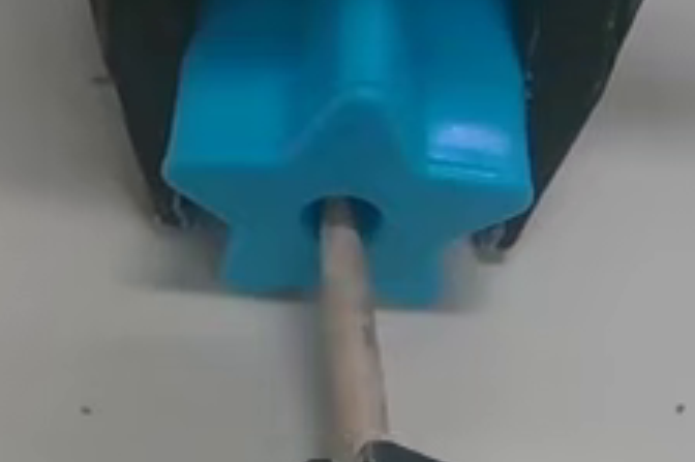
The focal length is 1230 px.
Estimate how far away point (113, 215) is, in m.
0.133
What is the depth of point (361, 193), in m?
0.115
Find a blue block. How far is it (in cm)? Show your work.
Position in the image: (345, 85)
Endpoints: (181, 68), (527, 100)
Size in the image = √((527 - 181)² + (100 - 68)²) = 347 px
True size ≈ 3.3 cm
Depth = focal length · true size / size in the image = 1230 · 3.3 / 347 = 11.7 cm
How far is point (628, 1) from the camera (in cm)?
11.4
